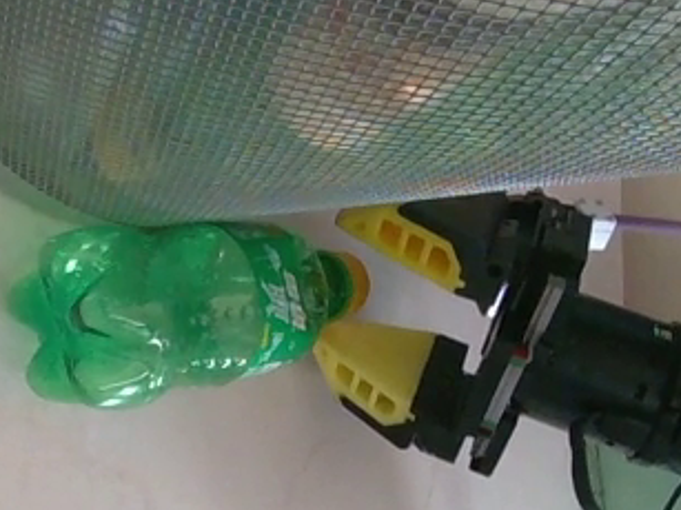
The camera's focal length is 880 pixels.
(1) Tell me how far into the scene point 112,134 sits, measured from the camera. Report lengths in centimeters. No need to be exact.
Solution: 25
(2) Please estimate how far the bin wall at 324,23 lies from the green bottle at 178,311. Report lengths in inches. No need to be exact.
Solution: 5
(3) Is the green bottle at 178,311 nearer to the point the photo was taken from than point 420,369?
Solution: yes
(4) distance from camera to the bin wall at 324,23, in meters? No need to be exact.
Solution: 0.18
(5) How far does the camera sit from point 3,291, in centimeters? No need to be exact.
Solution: 29
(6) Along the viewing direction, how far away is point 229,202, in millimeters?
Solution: 274
